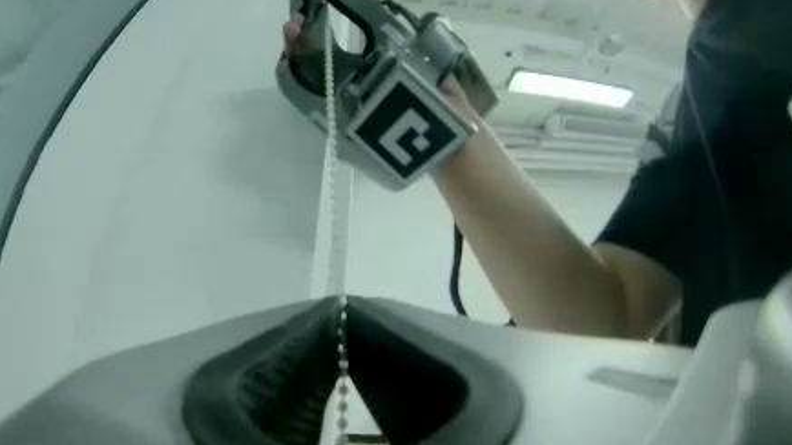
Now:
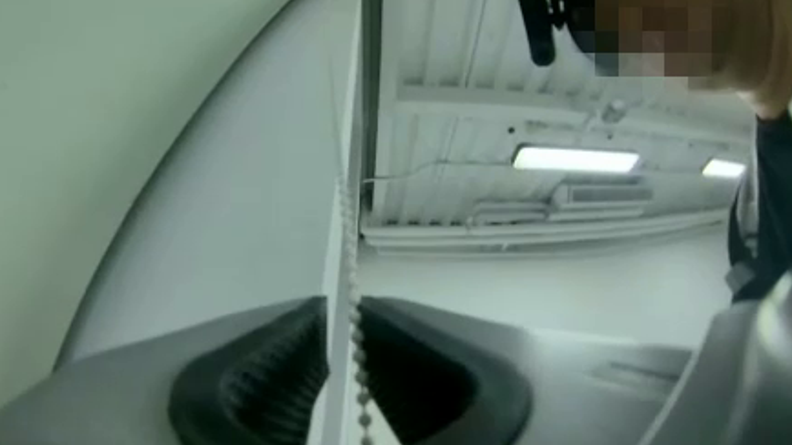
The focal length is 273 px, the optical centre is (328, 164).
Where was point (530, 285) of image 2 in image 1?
hidden
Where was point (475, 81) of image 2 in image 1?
[474, 1]
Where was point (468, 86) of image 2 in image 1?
[466, 6]
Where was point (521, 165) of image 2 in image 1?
[515, 88]
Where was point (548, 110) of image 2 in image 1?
[546, 36]
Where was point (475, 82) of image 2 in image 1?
[474, 3]
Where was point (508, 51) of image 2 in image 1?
out of view
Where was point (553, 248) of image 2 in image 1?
[542, 176]
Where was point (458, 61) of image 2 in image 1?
out of view
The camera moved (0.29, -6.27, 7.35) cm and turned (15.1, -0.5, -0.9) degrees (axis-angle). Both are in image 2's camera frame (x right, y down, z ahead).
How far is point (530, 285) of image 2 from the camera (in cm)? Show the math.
Same point in image 1: hidden, so can't triangulate
Depth: about 212.3 cm
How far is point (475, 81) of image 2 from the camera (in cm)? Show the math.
Same point in image 1: (474, 1)
Lens distortion: too large to triangulate
Depth: about 152.9 cm
